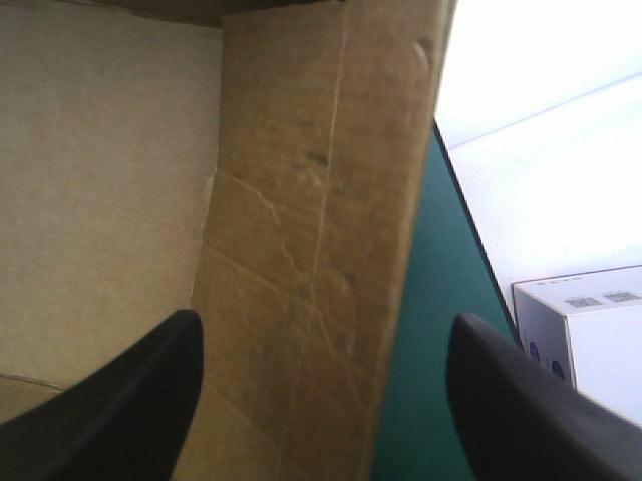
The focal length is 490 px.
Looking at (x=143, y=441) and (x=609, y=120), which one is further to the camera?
(x=609, y=120)

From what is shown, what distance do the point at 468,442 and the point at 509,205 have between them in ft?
0.565

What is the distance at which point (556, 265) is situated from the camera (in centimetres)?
25.8

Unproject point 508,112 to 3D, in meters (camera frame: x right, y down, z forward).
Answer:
(0.096, -0.053, 0.254)

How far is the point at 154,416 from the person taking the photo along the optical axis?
0.303 ft

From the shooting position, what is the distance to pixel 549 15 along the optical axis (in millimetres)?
249

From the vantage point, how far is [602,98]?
24.9 centimetres

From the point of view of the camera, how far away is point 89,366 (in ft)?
0.762

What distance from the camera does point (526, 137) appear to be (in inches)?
9.99

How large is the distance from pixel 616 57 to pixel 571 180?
0.209 ft

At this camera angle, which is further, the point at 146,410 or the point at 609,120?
the point at 609,120

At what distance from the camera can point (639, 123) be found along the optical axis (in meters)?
0.248

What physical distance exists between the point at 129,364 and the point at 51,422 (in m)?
0.019

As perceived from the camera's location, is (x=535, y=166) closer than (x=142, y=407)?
No

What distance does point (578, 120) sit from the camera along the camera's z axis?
0.251 meters

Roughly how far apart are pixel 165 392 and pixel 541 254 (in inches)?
8.55

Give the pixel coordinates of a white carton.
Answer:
[582,321]

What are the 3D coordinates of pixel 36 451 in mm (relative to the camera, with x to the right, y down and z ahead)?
(-36, 30, 64)
